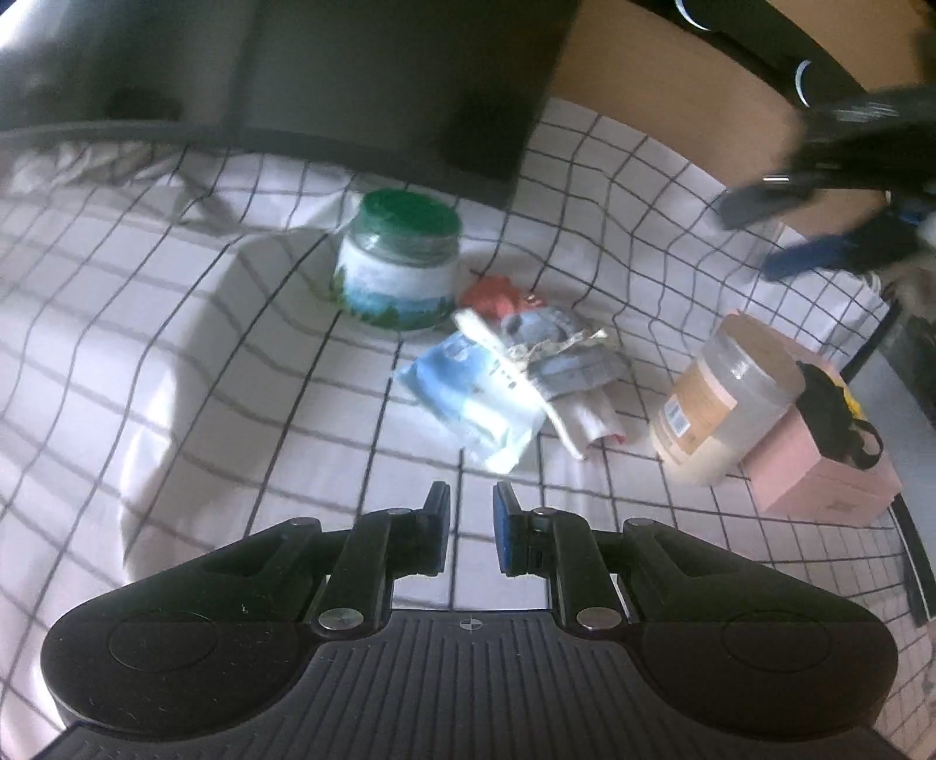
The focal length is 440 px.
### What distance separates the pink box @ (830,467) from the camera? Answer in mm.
238 mm

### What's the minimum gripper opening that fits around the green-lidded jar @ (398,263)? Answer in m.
0.078 m

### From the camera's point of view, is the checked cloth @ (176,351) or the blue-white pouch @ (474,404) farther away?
the blue-white pouch

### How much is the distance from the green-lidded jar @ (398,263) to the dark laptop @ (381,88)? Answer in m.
0.126 m

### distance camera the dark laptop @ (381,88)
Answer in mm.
234 mm

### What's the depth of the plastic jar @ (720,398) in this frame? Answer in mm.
236 mm

